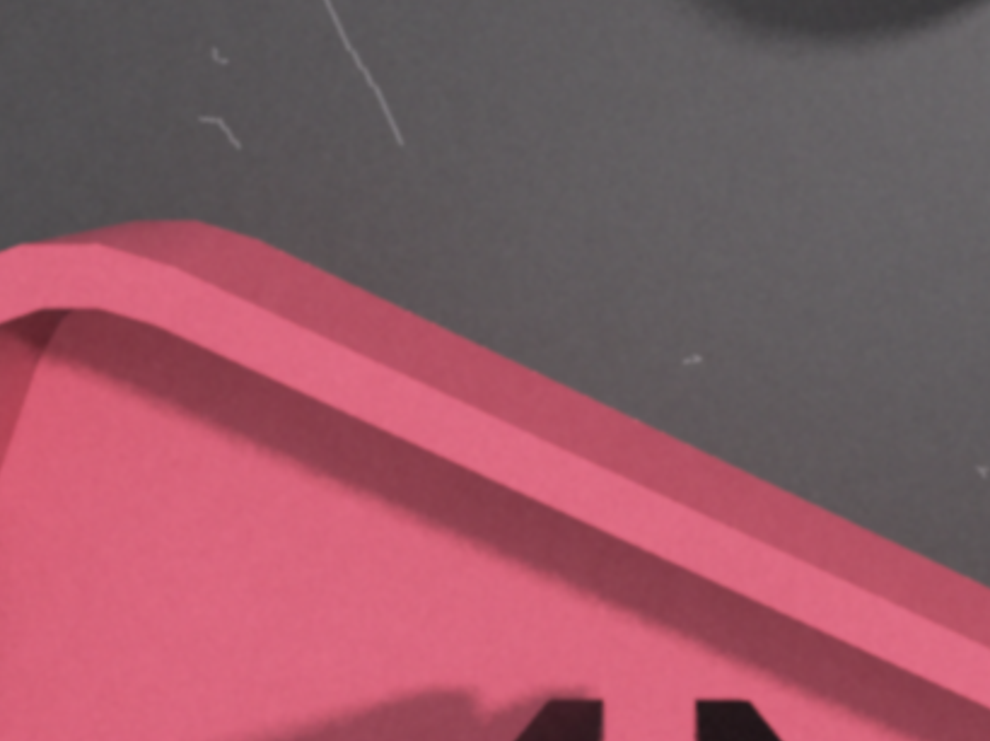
move to the tray at <375, 619> in tool frame	left: 3 cm, then up: 0 cm, then forward: 2 cm
pixel <319, 136> from gripper fingertips	8 cm
pixel <592, 54> offset from the gripper tips along pointing direction	2 cm
